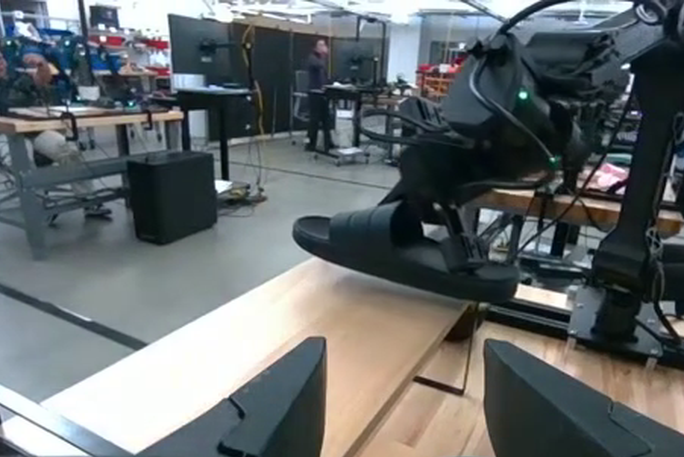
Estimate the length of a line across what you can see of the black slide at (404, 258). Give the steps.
True size ~ 6.8 cm
Edges: (398, 281), (416, 217)
Size in the image = sqrt((416 - 398)**2 + (281 - 217)**2) = 66 px
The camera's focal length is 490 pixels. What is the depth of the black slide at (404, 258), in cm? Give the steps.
Depth = focal length * true size / size in the image = 490 * 6.8 / 66 = 50.5 cm
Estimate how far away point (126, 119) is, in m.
2.942
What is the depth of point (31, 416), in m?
0.278
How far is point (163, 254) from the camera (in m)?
3.282
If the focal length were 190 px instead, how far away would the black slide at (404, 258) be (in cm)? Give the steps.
Depth = focal length * true size / size in the image = 190 * 6.8 / 66 = 19.6 cm
